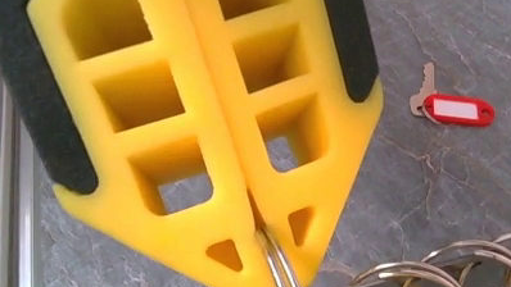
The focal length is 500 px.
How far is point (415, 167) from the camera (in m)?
0.32
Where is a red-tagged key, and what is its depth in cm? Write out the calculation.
Position in the image: (444, 109)
Edges: (423, 106), (493, 114)
Apparent span = √((493 − 423)² + (114 − 106)²) = 70 px
True span ≈ 4.9 cm
Depth = focal length × true span ÷ apparent span = 500 × 4.9 ÷ 70 = 35.0 cm
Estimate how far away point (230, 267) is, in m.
0.08
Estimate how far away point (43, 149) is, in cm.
7.0
